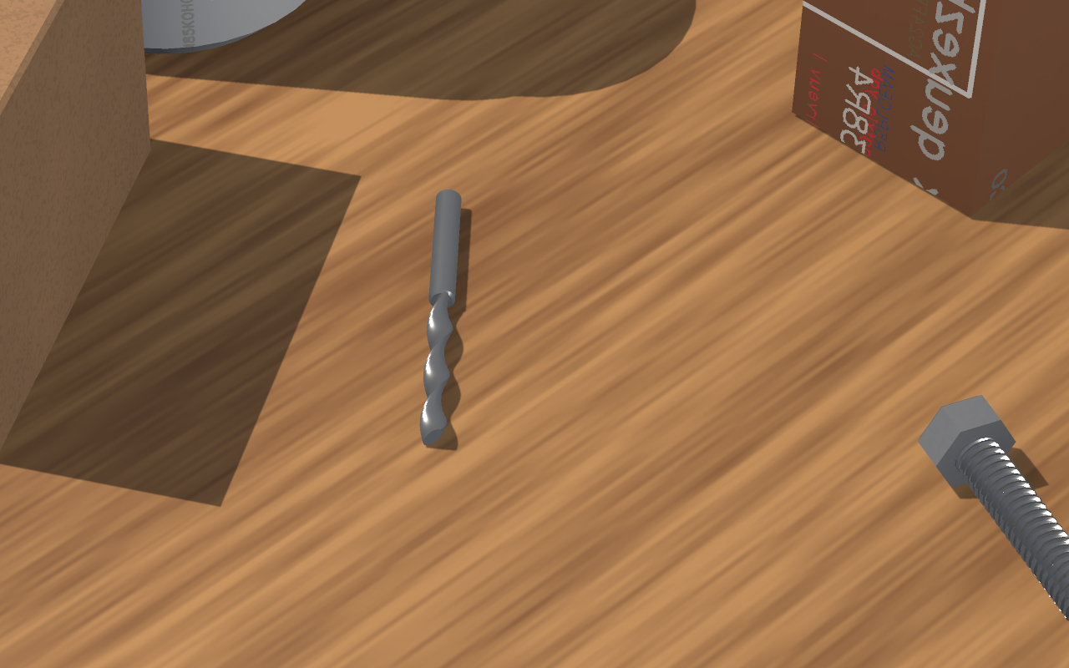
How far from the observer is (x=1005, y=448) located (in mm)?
537

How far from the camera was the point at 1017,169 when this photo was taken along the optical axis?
59.0cm

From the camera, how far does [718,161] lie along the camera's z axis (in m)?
0.595

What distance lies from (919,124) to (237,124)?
0.391 feet

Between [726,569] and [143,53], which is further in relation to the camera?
[143,53]

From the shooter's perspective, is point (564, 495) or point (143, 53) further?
point (143, 53)

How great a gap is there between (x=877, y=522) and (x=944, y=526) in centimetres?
1.1

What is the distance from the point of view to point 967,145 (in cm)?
57.6

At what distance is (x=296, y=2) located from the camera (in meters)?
0.612

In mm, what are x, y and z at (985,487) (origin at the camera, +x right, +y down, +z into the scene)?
(70, 24, 527)

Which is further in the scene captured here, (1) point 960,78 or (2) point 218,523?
(1) point 960,78

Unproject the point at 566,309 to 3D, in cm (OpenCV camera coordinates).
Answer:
(0.5, -0.4, 56.6)

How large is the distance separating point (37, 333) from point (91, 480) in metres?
0.028

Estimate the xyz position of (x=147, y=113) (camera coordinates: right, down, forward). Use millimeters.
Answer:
(-67, -38, 585)

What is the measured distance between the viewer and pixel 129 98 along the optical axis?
1.879ft

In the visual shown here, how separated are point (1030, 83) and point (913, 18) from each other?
0.024 meters

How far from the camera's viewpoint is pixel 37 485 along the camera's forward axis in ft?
1.748

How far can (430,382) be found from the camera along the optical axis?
548mm

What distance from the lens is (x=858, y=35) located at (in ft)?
1.908

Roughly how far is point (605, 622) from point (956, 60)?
0.119m

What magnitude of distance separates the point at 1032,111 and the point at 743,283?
5.9 cm
